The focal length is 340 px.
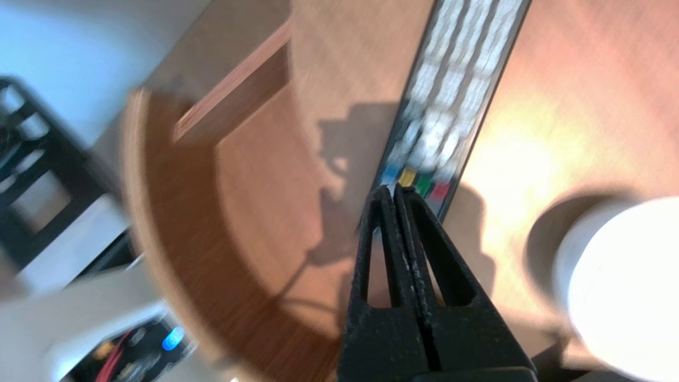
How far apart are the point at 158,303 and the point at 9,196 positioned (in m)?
0.26

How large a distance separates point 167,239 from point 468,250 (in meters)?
0.24

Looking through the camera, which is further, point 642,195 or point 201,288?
point 201,288

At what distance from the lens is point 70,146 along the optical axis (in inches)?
15.95

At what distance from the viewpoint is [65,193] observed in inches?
15.90

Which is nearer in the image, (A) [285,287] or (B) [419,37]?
(B) [419,37]

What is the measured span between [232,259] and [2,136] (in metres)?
0.33

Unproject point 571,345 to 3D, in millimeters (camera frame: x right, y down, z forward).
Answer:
(153, 102, 226)

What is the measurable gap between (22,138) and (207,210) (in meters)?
0.28

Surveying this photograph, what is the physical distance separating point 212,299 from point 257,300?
0.175ft

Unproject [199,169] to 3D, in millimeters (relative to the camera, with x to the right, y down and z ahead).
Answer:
(-143, -23, 344)

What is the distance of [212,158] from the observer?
1.207ft

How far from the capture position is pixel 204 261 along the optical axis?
1.067 ft

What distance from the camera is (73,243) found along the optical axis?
397 mm

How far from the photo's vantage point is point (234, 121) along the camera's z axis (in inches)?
14.60

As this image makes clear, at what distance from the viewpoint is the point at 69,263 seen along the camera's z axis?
1.306 ft

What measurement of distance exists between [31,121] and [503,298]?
1.799ft

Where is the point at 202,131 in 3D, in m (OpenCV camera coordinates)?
(-0.140, -0.062, 0.343)

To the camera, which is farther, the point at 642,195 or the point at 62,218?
the point at 62,218

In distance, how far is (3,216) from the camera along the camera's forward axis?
0.42 meters

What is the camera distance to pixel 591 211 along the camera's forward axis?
0.730 ft
